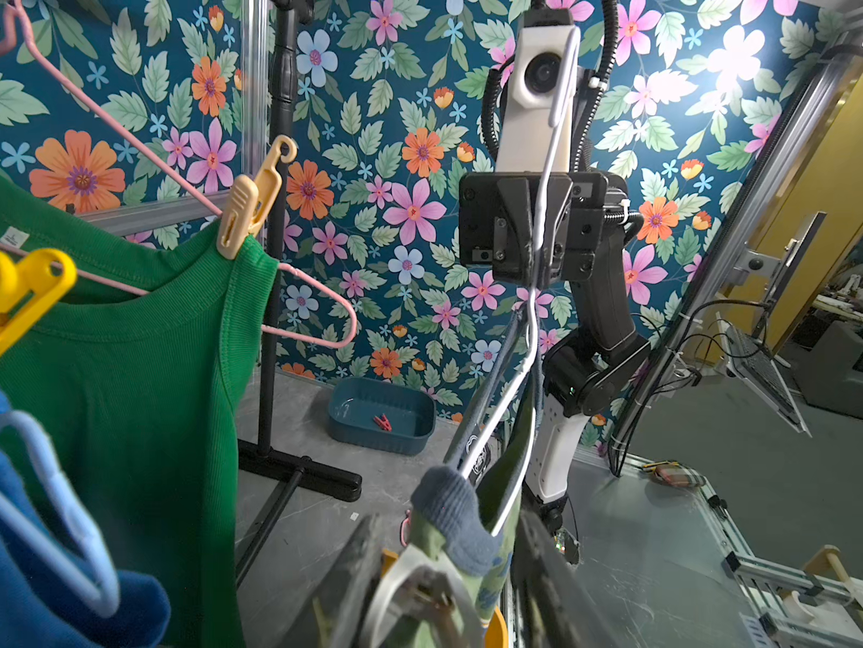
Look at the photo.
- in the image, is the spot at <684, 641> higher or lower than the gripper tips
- The spot at <684, 641> is lower in the image.
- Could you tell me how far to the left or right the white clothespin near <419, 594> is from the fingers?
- It comes to 0.7 cm to the left.
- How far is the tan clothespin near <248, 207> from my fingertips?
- The gap is 19.4 cm.
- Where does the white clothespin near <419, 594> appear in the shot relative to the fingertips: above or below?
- The white clothespin near <419, 594> appears below the fingertips in the shot.
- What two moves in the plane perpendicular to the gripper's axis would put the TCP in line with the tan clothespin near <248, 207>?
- It's 11.5 cm to the left and 5.2 cm up.
